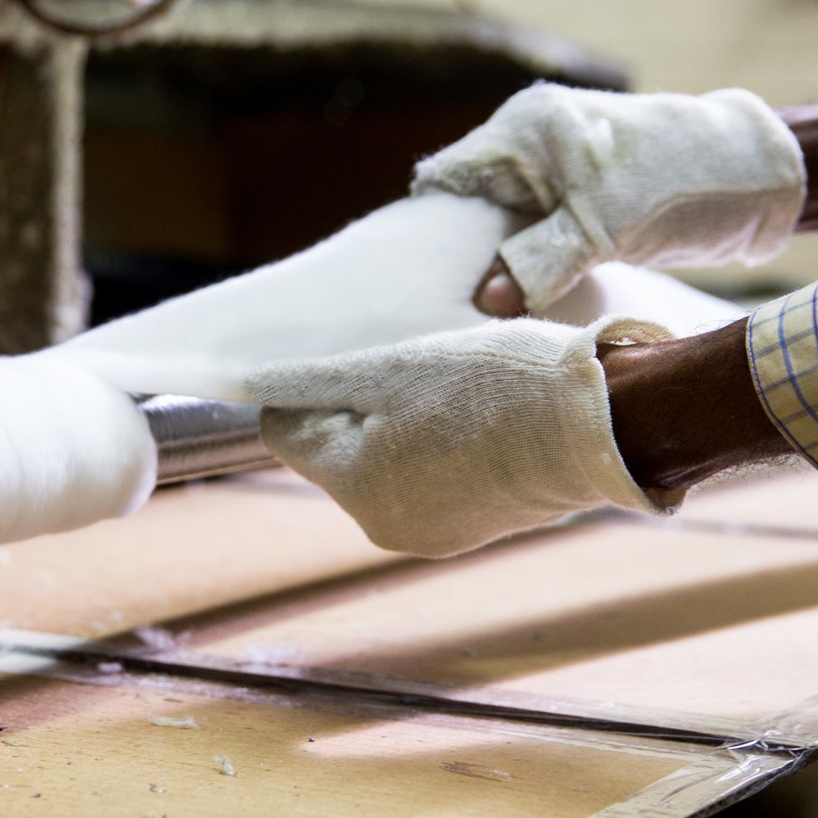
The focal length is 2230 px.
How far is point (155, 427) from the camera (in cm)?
83.6
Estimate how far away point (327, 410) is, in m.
0.827
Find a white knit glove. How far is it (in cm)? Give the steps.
Pixel: (459, 430)
Endpoints: (263, 433), (680, 494)
Span in the image = √((680 − 263)² + (494 − 433)²) = 421 px
Real span ≈ 15.0 cm
Depth = focal length × real span / span in the image = 2230 × 15.0 / 421 = 79.5 cm
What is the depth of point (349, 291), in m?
0.889
